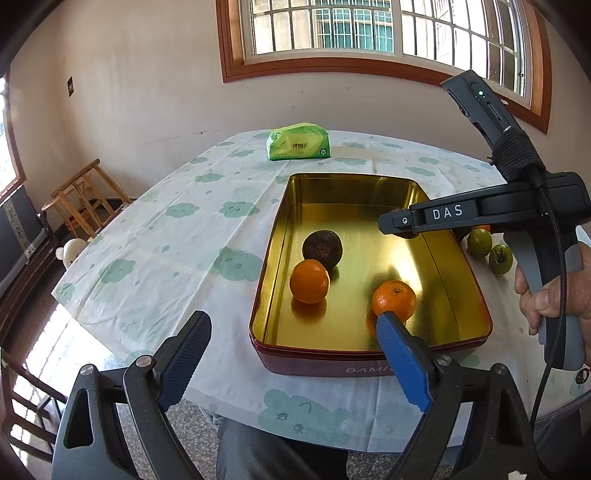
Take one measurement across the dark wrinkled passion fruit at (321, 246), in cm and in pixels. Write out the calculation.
Real span: about 3.9 cm
Opposite edges: (305, 238), (341, 256)
Apparent span = sqrt((341 - 305)^2 + (256 - 238)^2) = 40 px
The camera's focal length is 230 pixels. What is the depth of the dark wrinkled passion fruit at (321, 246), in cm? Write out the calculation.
Distance from the camera = focal length * real span / apparent span = 230 * 3.9 / 40 = 22.4 cm
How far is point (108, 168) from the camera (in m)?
1.413
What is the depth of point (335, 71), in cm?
67.1
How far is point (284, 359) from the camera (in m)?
0.132
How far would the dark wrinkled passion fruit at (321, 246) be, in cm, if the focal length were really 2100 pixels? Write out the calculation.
Distance from the camera = focal length * real span / apparent span = 2100 * 3.9 / 40 = 204.8 cm
